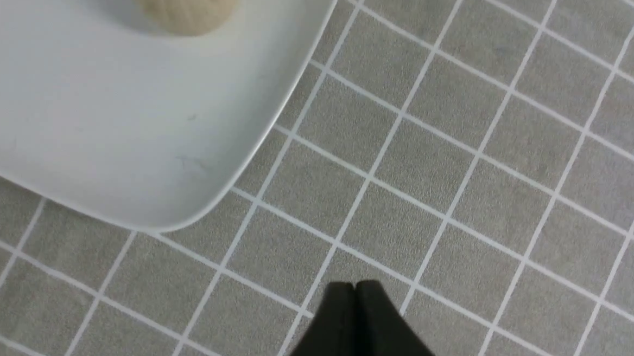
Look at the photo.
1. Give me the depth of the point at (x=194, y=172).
~10.3 in
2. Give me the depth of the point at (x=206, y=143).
~10.4 in
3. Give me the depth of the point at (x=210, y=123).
~10.5 in
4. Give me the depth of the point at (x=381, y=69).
~11.1 in
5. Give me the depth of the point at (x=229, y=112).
~10.5 in
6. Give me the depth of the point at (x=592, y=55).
~11.3 in
